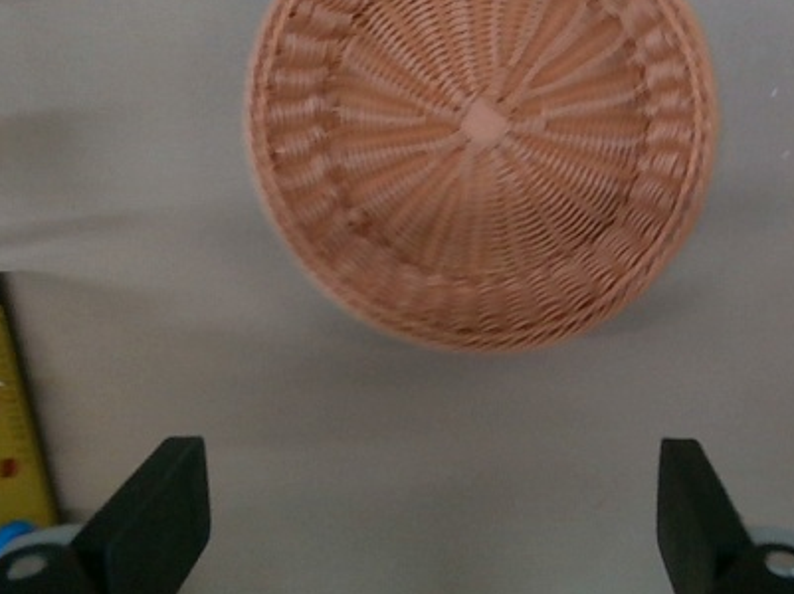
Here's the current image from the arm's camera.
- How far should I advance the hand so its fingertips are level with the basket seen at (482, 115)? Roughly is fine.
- 0.37 m
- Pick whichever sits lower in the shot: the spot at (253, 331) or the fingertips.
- The fingertips
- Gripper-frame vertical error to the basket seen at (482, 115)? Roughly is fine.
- Up: 0.05 m
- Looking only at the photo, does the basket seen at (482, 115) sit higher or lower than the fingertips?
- Higher
